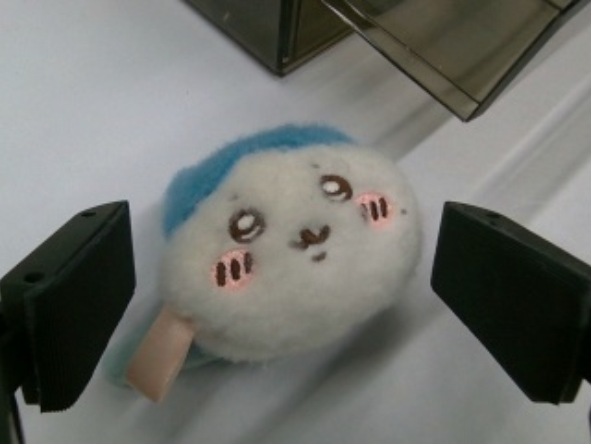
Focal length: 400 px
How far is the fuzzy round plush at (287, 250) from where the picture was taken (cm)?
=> About 8 cm.
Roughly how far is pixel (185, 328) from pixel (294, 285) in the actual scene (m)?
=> 0.03 m or so.
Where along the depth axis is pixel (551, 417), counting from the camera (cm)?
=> It's 11 cm away.
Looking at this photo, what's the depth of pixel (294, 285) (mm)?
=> I'd say 81 mm.
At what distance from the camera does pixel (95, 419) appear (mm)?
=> Somewhere near 94 mm.
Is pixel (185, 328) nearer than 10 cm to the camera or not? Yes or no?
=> Yes
